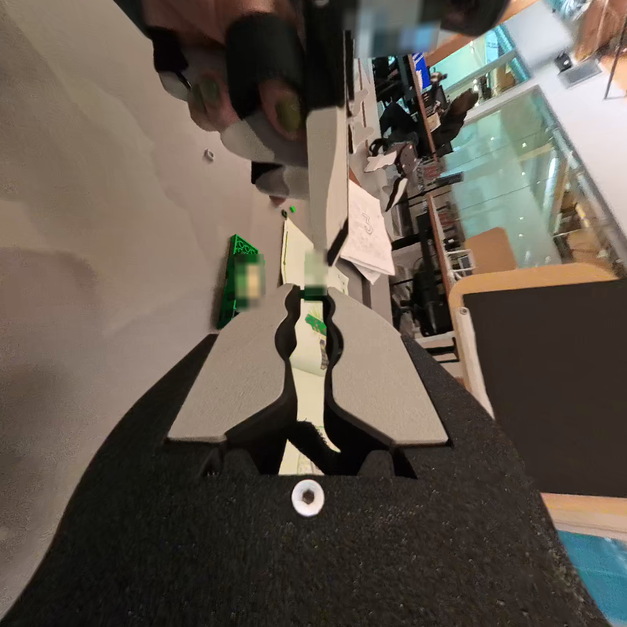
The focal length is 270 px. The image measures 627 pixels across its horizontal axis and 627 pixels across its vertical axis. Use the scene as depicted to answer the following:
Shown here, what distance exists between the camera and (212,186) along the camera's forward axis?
0.256 metres

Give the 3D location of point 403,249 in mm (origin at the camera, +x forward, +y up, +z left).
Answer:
(2654, 629, -872)

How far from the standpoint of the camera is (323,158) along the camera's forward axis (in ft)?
0.362

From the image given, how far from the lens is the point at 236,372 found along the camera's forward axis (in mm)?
80

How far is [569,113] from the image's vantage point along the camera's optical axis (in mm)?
3845

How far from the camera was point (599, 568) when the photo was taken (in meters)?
2.475

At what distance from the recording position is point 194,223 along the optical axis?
229 millimetres

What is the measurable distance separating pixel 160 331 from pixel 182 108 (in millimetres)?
208

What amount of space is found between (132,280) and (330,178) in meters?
0.146

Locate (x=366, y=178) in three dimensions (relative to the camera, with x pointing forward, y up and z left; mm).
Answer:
(650, 326, -127)

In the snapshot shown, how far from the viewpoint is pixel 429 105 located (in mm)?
2700

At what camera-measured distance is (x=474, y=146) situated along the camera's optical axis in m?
4.677

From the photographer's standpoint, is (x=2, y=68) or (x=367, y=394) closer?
(x=367, y=394)

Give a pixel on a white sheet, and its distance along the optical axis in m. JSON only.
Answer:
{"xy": [367, 237], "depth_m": 0.488}

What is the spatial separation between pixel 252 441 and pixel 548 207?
5157mm

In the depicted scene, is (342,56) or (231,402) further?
(342,56)

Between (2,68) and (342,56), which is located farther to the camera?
(2,68)

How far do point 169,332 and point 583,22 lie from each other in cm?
651.8
